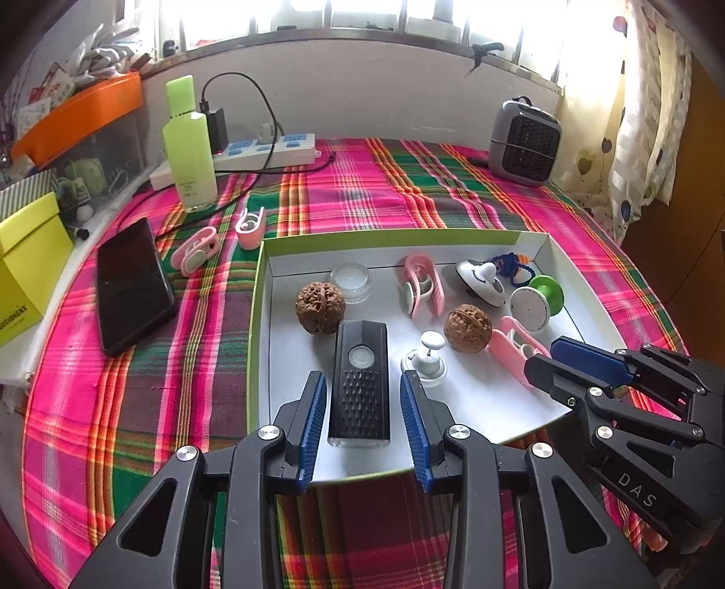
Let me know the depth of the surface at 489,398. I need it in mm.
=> Looks like 147 millimeters.
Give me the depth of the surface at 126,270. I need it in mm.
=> About 183 millimeters.
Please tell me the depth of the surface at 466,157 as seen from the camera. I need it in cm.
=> Close to 41.3 centimeters.
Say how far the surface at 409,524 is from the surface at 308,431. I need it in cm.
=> It comes to 8.1 centimeters.
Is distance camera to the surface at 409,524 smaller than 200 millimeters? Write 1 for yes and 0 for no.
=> 1
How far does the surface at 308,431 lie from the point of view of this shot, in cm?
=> That's 8.1 centimeters.
